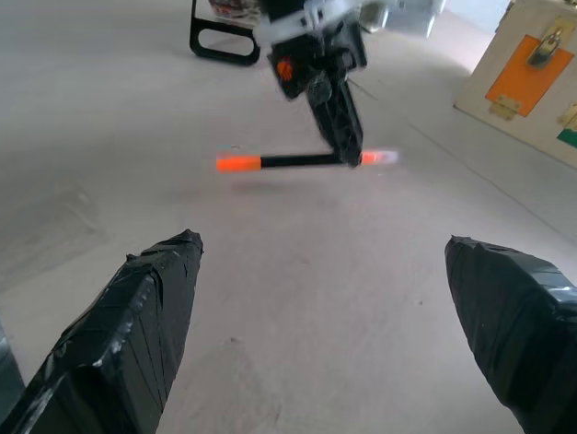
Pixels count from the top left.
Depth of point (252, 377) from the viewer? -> Around 0.193 meters
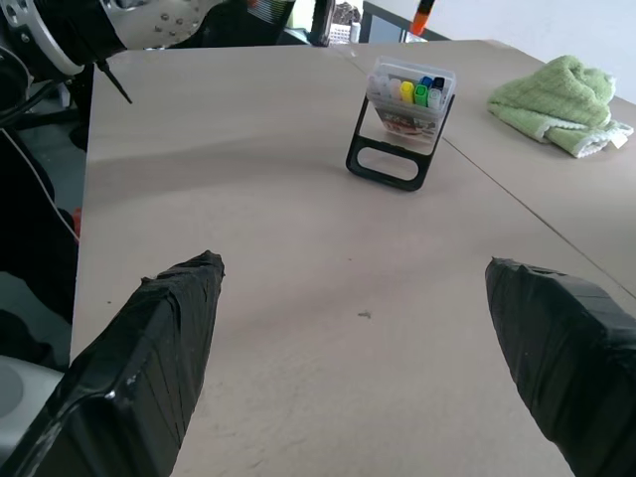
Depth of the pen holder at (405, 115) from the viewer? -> Around 0.353 meters
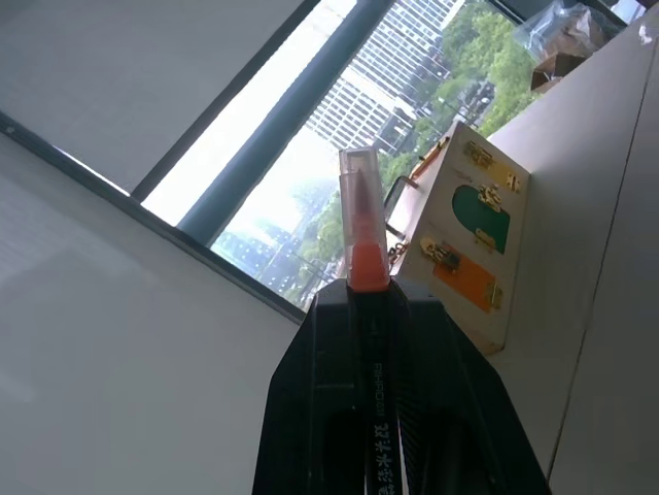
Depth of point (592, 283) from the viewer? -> Around 0.311 meters
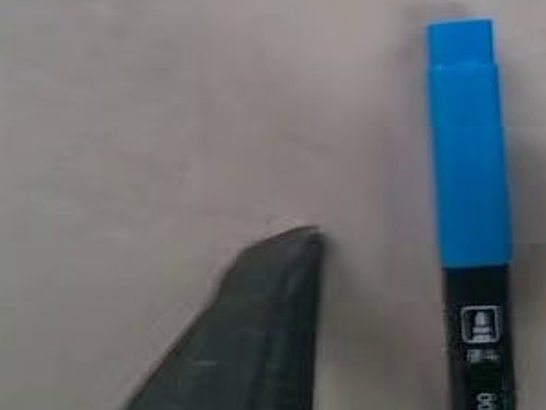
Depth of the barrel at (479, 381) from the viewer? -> Around 0.099 meters
